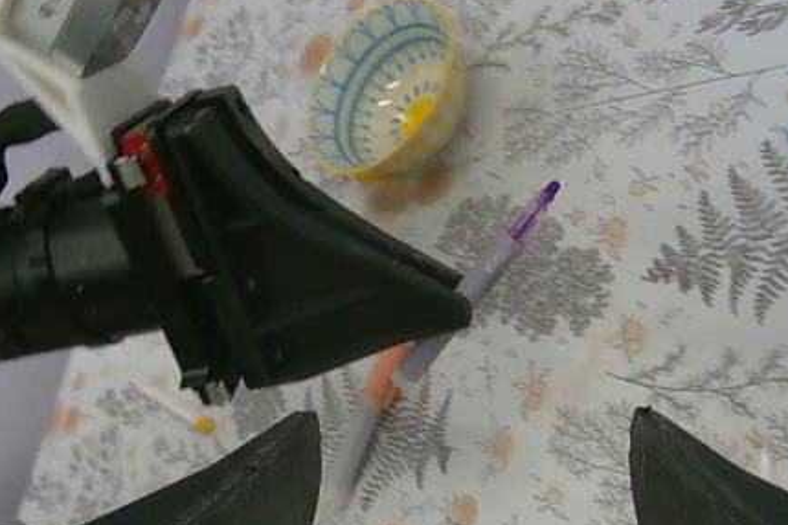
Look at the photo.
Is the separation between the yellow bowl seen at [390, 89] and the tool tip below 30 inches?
Yep

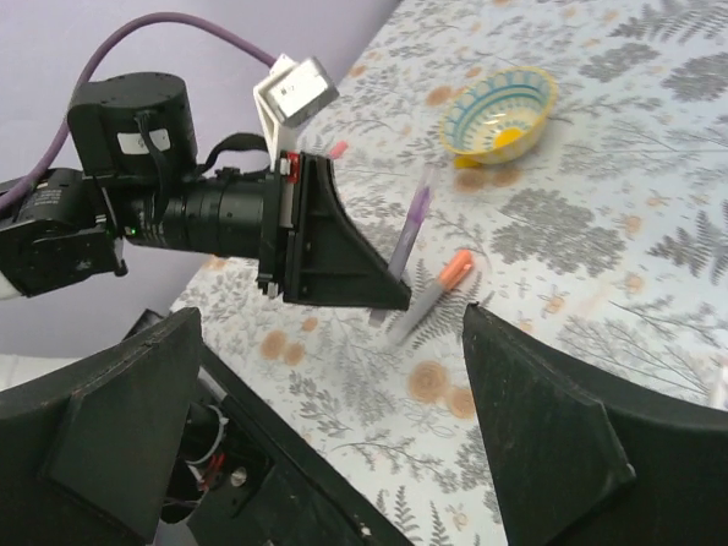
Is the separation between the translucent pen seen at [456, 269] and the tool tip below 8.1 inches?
Nope

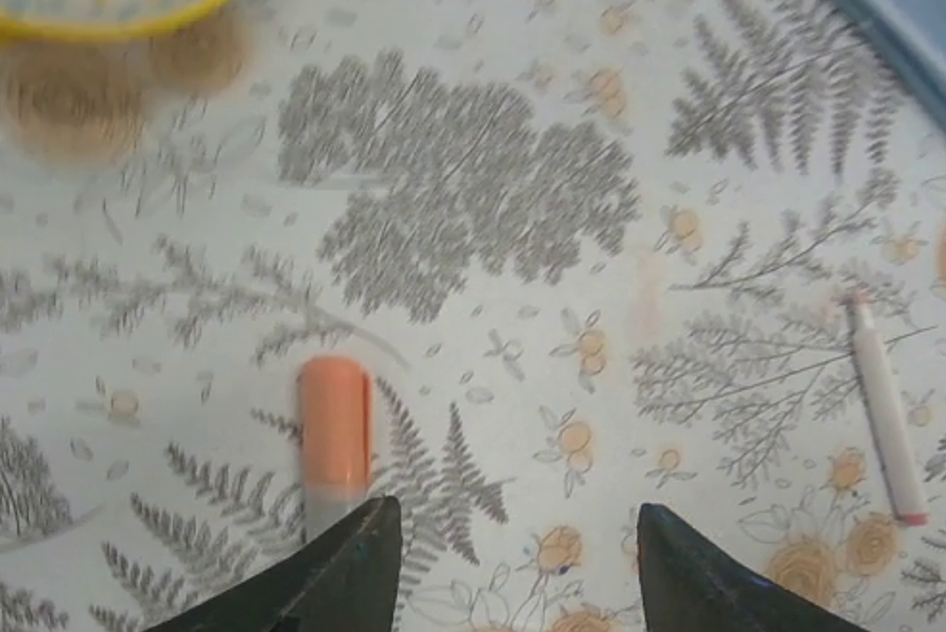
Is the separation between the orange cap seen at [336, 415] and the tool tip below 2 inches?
Nope

